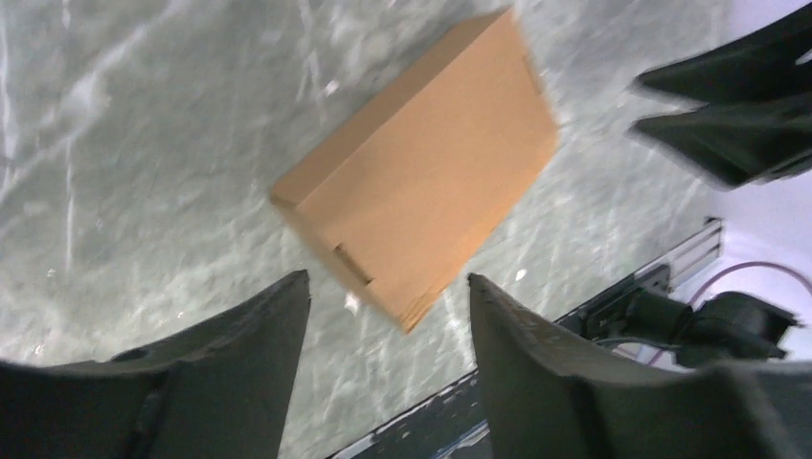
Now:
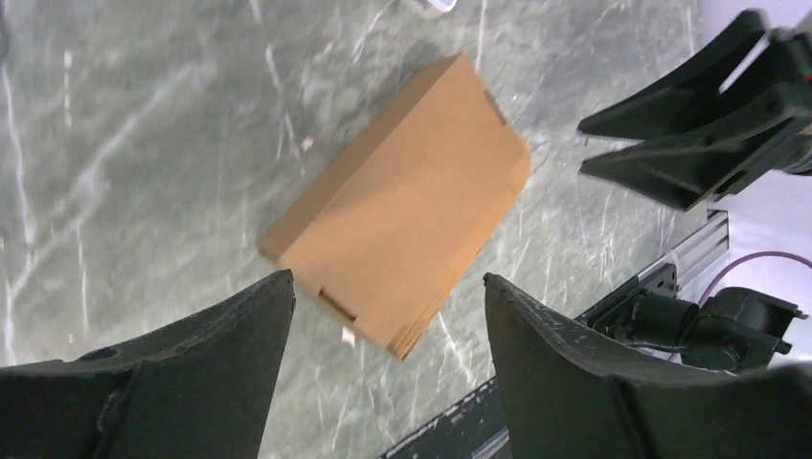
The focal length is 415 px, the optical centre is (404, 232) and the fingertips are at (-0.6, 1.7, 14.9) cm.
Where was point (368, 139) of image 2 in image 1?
[397, 91]
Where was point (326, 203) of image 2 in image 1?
[347, 155]
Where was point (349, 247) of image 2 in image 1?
[371, 203]
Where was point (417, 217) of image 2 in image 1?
[442, 181]
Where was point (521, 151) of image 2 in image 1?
[547, 128]
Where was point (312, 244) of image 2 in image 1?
[328, 198]
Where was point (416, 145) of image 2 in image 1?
[450, 101]
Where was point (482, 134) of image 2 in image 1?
[515, 101]
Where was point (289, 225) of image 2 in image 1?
[305, 174]
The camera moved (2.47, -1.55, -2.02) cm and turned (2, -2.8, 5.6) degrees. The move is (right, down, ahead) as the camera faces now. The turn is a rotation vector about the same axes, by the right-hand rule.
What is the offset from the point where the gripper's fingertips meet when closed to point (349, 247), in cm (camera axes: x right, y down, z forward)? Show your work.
In image 1: (371, 203)
Lens distortion: small
Without the rotation = (371, 203) rotated by (-2, 2.8, -5.6) degrees = (389, 220)
Shift in x = 389 - 349 = 40 px
Pixels from centre = 389 - 404 = -15 px
Depth = (focal length * move right - pixels from centre * move ahead) / shift = (415 * 2.47 - (-15) * (-2.02)) / 40 = (1025.05 - 30.3) / 40 = 994.75 / 40 = 24.9 cm
Right of the camera = (x - centre x) * depth / focal length = (349 - 404) * 24.9 / 415 = -3.3 cm
Down from the camera = (y - centre y) * depth / focal length = (247 - 232) * 24.9 / 415 = 0.9 cm
Offset = (right, down, depth) - fingertips = (-3.3, 0.9, 24.9) - (-0.6, 1.7, 14.9) = (-2.7, -0.8, 10.0) cm
If I closed now, would that point be between the fingertips? no
